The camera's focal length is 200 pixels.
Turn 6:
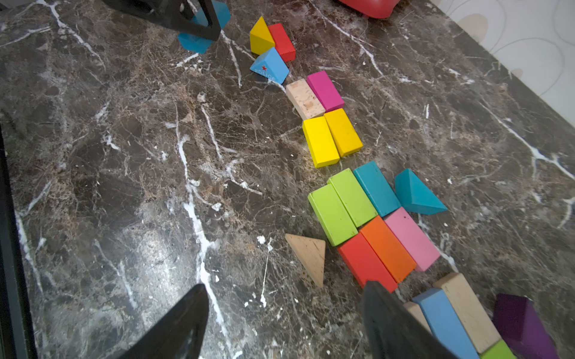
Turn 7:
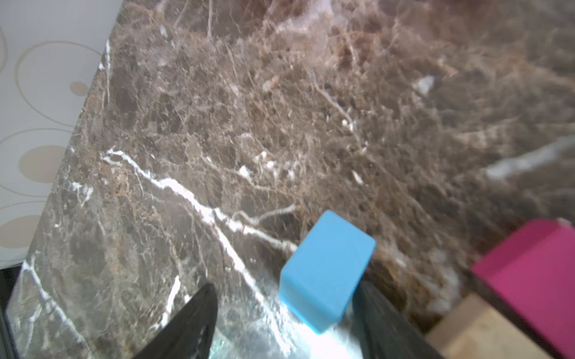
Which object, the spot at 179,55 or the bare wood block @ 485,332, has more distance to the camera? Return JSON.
{"value": "spot at 179,55"}
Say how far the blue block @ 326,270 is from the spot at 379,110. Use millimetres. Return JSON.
{"value_mm": 76}
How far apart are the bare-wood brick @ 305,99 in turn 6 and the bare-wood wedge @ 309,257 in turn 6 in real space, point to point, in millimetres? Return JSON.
{"value_mm": 190}
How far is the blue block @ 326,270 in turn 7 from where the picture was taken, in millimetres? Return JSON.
{"value_mm": 90}
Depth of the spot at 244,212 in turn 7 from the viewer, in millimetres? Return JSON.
{"value_mm": 128}
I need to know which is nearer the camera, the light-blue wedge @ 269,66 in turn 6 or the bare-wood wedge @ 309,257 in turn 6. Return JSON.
{"value": "bare-wood wedge"}
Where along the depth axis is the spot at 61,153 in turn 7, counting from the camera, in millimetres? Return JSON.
{"value_mm": 292}
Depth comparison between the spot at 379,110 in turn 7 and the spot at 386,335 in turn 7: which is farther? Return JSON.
{"value": "spot at 379,110 in turn 7"}
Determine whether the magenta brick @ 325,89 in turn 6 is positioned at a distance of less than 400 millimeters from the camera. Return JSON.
{"value": true}
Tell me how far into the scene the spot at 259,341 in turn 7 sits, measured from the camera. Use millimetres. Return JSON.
{"value_mm": 118}
